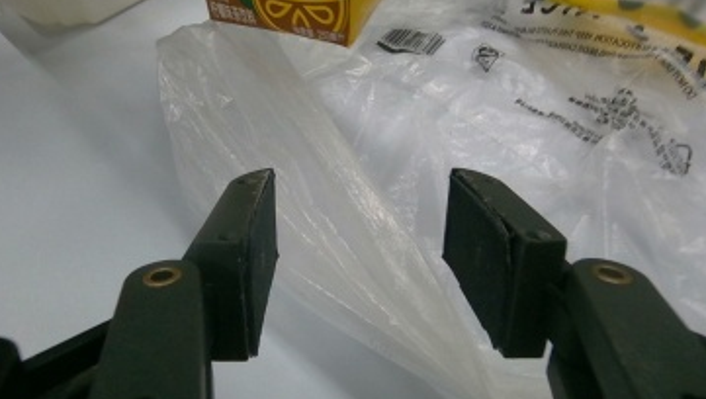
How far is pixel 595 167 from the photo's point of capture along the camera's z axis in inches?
7.53

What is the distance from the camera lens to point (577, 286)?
0.069 m

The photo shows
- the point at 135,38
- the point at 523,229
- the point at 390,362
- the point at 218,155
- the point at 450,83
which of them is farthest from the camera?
the point at 135,38

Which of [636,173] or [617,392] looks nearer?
[617,392]

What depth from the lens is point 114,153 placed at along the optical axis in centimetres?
23.0

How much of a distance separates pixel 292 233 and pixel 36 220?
13.4 centimetres

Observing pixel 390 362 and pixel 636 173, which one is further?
pixel 636 173

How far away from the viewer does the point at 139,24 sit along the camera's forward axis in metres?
0.307

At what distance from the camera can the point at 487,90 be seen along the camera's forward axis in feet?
0.753

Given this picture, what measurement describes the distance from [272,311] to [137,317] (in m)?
0.114

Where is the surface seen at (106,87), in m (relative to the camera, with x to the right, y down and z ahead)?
(-0.159, -0.073, 0.266)

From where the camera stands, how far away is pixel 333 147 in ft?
0.691

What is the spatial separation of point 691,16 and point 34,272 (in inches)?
13.30

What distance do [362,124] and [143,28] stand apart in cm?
19.7

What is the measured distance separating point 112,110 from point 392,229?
19.0 centimetres

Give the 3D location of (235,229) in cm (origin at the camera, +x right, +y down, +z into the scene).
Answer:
(-2.1, 0.5, 7.5)

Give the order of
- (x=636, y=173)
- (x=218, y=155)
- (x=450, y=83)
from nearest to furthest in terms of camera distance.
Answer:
(x=636, y=173) → (x=218, y=155) → (x=450, y=83)

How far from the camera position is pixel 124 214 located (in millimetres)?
204

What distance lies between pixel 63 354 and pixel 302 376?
4.09 inches

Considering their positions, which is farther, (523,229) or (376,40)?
(376,40)

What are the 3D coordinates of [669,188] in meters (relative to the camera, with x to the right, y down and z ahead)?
(0.128, -0.004, 0.176)

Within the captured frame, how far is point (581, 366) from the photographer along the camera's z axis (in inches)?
2.68

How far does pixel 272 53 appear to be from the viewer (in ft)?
0.818
